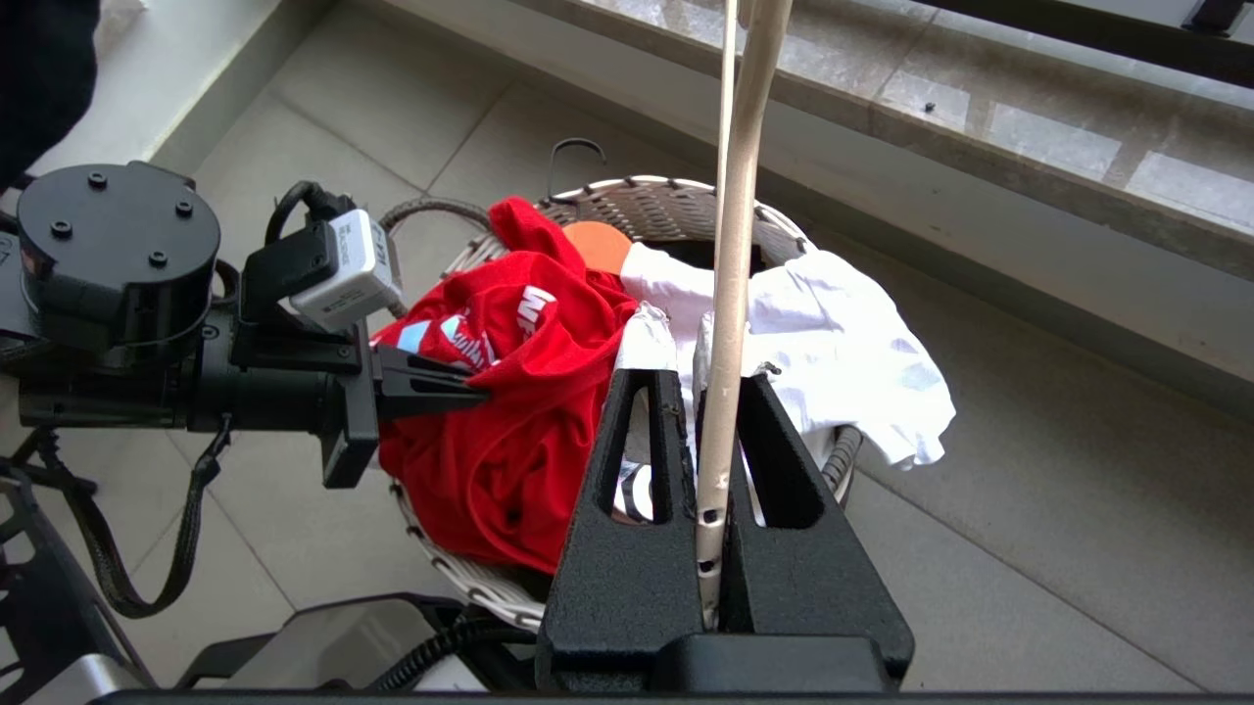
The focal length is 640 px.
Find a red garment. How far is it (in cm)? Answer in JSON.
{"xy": [485, 461], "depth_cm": 40.5}
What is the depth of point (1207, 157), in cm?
42.1
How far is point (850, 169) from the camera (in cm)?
63.7
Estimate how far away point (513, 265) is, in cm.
41.9
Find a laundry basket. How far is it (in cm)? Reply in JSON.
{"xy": [659, 209], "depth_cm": 51.5}
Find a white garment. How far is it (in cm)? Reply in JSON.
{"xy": [859, 378], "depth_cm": 36.8}
